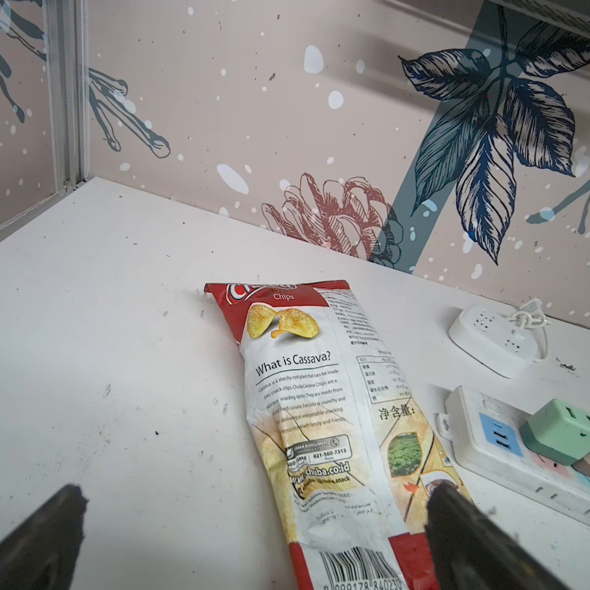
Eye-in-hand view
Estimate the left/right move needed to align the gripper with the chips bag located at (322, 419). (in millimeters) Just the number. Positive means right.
56
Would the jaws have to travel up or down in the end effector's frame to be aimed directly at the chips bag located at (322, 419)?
down
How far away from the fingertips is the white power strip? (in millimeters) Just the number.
317
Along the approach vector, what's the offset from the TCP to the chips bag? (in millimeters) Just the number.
143
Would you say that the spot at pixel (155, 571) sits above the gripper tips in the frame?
no
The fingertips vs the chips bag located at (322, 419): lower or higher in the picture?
lower
